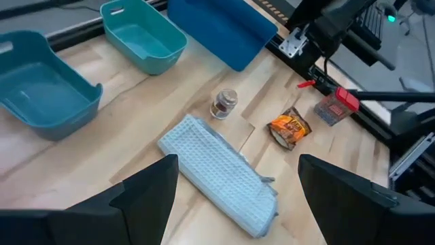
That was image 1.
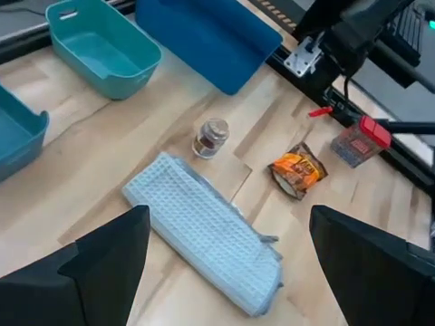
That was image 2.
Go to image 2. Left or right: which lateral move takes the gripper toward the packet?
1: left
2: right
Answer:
2
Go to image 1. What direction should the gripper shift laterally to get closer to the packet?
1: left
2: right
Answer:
2
